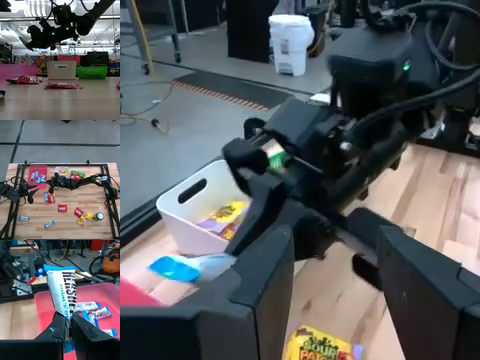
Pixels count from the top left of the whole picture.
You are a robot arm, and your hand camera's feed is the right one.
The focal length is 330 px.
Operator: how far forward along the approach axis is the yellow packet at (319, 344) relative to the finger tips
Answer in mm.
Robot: about 160 mm
